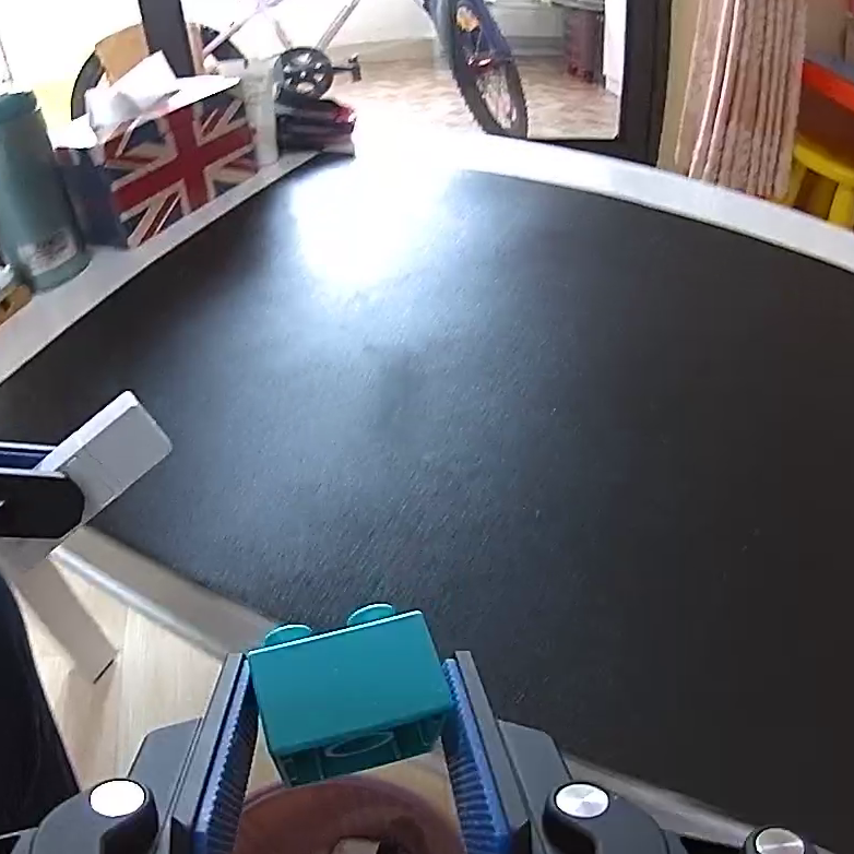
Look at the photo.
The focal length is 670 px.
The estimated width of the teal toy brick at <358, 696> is 3.1 centimetres.
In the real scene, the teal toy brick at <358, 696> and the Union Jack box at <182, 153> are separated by 51.4 centimetres, point to point.
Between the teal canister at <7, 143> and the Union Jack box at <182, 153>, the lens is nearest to the teal canister.
